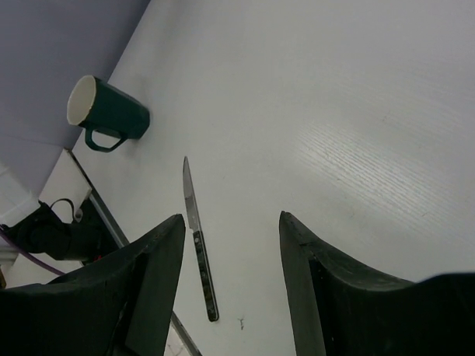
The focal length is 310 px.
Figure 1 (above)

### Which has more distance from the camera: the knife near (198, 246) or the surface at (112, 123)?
surface at (112, 123)

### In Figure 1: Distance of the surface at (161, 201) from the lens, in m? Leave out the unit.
0.477

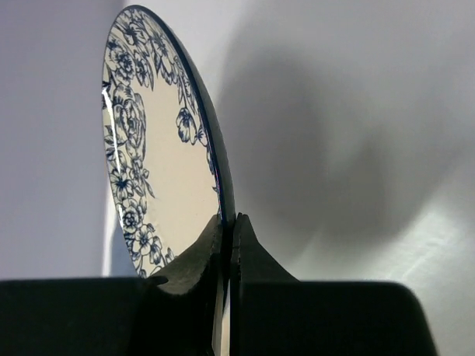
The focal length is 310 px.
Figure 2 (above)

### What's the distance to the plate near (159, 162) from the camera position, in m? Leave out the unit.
0.232

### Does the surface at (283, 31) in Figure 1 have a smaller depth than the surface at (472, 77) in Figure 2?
no

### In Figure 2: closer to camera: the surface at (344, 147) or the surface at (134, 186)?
surface at (344, 147)

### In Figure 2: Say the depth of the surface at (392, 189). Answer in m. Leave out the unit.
0.183

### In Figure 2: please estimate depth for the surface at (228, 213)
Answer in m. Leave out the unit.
0.131

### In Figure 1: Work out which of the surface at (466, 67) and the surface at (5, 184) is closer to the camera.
surface at (466, 67)

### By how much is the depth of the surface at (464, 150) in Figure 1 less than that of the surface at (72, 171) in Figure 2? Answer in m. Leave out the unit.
0.428

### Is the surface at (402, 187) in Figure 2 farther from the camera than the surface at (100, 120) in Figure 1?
no

